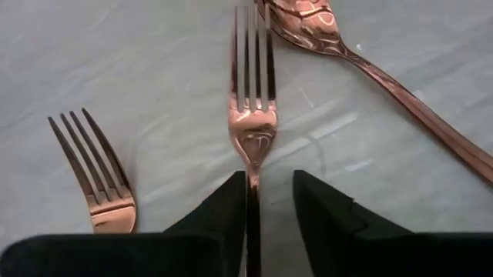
From the camera's view, would pushing the fork seen at (252, 120) on its right side make it slide toward the slim copper utensil handle seen at (476, 158)?
[1] no
[2] yes
Answer: [1]
With pixel x growing to the right, is the x of the spoon seen at (302, 18) minus the x of the slim copper utensil handle seen at (476, 158) negative or positive?
[1] negative
[2] positive
Answer: [1]
If the photo were flipped upside down, which of the spoon seen at (302, 18) or the slim copper utensil handle seen at (476, 158) would end up nearer the top edge?
[1] the spoon
[2] the slim copper utensil handle
Answer: [2]
